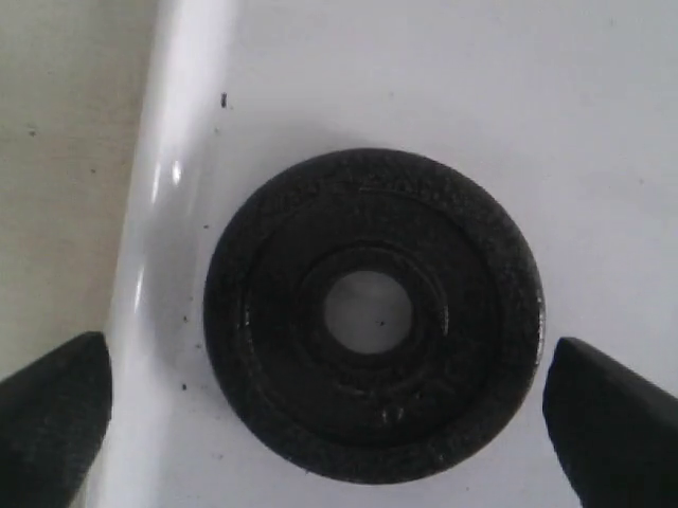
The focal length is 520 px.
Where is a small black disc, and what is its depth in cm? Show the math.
Position in the image: (400, 413)
Edge pixels: (204, 316), (543, 316)
Size in the image = 543 - 204 = 339 px
Actual size ≈ 8.7 cm
Depth = focal length * actual size / size in the image = 520 * 8.7 / 339 = 13.3 cm
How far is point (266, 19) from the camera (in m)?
0.154
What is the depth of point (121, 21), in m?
0.164
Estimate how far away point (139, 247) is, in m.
0.152
